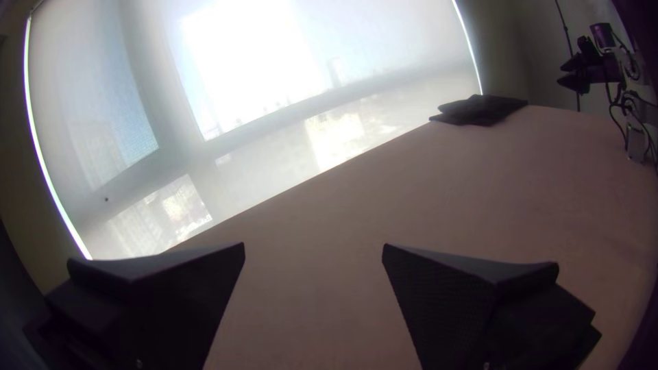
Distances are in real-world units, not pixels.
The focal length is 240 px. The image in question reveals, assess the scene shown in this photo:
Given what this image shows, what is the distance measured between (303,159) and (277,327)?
569mm

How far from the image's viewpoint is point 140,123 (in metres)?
0.525

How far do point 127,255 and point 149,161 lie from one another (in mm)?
343

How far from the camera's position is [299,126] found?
691mm

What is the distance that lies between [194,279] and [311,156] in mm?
681

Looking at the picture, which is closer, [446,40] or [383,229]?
[383,229]

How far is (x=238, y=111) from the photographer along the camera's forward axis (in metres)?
0.620

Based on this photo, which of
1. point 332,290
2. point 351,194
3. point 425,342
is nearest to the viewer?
point 425,342

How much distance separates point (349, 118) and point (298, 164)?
22.3 cm

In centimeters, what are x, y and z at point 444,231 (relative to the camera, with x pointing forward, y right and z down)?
(23.5, 14.9, 4.7)

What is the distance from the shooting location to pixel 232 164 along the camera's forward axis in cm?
65.7

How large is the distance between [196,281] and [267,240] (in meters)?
0.293

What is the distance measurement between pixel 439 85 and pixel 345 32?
0.476 metres

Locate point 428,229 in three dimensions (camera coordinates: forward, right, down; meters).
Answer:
(0.248, 0.135, 0.047)

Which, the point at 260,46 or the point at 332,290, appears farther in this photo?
the point at 260,46

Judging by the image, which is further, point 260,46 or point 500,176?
point 260,46

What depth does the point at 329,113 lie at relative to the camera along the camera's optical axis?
27.93 inches

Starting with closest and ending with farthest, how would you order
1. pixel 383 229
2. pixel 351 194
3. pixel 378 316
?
pixel 378 316 → pixel 383 229 → pixel 351 194

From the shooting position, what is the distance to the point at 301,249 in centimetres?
30.3

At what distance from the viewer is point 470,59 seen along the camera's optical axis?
87.3 cm

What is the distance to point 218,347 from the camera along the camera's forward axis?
0.192 meters

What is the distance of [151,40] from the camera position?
0.453 metres

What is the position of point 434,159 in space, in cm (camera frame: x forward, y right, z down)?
(38.8, 22.3, -5.4)
